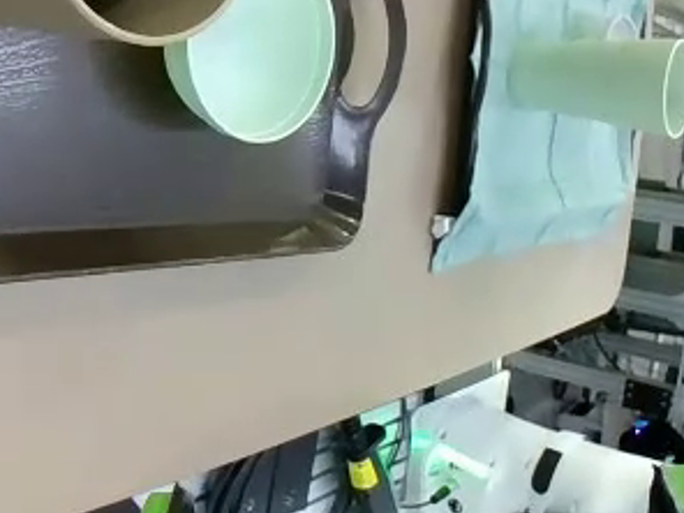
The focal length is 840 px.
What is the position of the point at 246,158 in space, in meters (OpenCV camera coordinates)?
(-0.062, -0.062, 0.532)

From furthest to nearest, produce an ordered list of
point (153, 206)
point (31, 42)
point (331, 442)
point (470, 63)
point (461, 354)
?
point (331, 442) → point (461, 354) → point (470, 63) → point (153, 206) → point (31, 42)

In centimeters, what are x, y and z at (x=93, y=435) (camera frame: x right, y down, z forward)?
(-14.9, 10.8, 48.2)

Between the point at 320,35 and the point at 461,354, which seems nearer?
the point at 320,35

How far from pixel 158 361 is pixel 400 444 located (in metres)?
0.563

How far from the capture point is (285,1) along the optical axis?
1.520ft

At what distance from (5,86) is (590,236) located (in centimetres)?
77.4

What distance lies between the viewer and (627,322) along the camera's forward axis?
2737mm

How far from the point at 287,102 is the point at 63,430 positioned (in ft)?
0.757

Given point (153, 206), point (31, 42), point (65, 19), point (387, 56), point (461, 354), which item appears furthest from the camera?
point (461, 354)

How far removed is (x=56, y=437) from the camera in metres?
0.462

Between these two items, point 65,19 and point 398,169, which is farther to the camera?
point 398,169

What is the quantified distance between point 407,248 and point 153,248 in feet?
0.914

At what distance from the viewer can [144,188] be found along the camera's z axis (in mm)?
475

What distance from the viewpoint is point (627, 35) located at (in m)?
0.939

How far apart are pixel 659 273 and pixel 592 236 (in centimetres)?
195.9

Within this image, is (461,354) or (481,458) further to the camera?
(481,458)

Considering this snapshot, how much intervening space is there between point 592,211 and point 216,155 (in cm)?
56.5

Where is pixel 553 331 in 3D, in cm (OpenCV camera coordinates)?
(24.7, 8.9, 96.0)

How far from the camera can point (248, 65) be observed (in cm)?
45.0

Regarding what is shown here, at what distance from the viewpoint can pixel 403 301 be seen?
2.323 ft

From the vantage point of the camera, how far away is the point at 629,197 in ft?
3.569

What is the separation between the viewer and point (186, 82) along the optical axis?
42.1 cm
